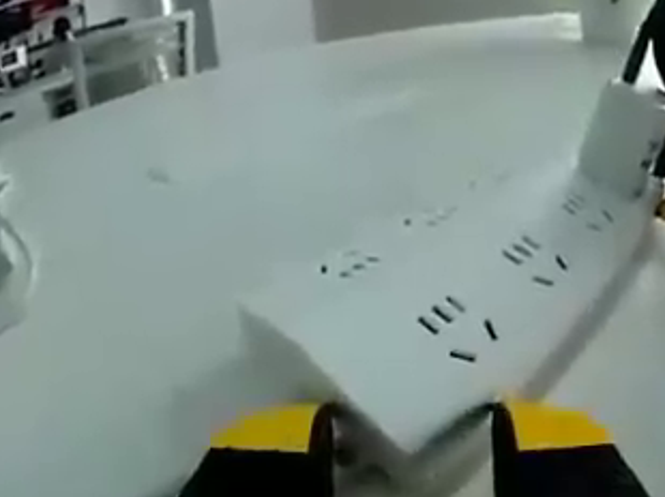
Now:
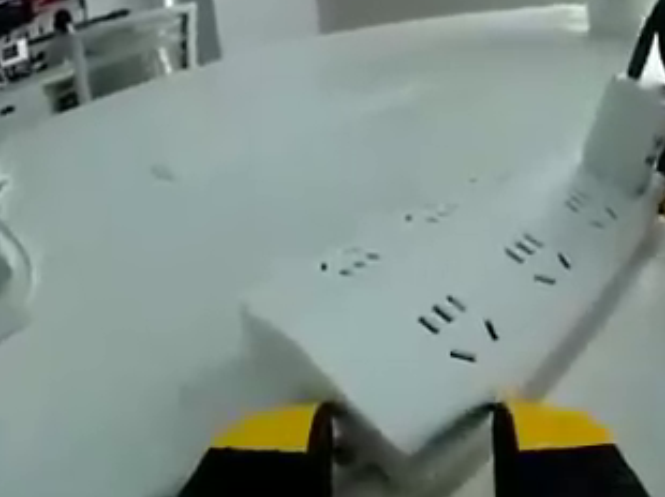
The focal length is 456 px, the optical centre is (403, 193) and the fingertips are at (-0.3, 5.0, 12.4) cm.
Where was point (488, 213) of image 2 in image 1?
[486, 216]
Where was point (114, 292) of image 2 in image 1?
[111, 286]
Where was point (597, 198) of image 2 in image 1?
[593, 201]
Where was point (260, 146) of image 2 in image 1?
[255, 149]
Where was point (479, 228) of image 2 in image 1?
[477, 230]
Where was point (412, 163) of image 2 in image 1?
[403, 164]
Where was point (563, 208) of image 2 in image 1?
[560, 211]
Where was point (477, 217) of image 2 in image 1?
[475, 220]
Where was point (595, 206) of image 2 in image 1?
[591, 209]
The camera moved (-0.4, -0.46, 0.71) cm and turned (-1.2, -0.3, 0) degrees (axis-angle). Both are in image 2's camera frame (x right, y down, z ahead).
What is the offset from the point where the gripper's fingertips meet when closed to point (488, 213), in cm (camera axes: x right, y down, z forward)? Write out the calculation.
In image 1: (486, 216)
Lens distortion: small
With the camera's turn undone = (486, 216) rotated by (1.2, 0.3, 0) degrees = (488, 206)
Parallax in y = 206 - 213 = -7 px, too small to triangulate
Depth by eye ≈ 16.5 cm
Right of the camera = (x - centre x) * depth / focal length = (488 - 403) * 16.5 / 456 = 3.1 cm
Down from the camera = (y - centre y) * depth / focal length = (213 - 193) * 16.5 / 456 = 0.7 cm
From the fingertips = (right, down, depth) - fingertips = (3.1, 0.7, 16.5) - (-0.3, 5.0, 12.4) = (3.4, -4.3, 4.1) cm
Between the fingers? no
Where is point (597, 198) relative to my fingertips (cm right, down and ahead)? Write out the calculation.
In image 1: (593, 201)
Lens distortion: too large to triangulate
Depth by eye ≈ 19.1 cm
Right of the camera ≈ 8.7 cm
Down from the camera ≈ 0.2 cm
From the fingertips = (right, down, depth) - fingertips = (8.7, 0.2, 19.1) - (-0.3, 5.0, 12.4) = (9.0, -4.8, 6.7) cm
Between the fingers? no
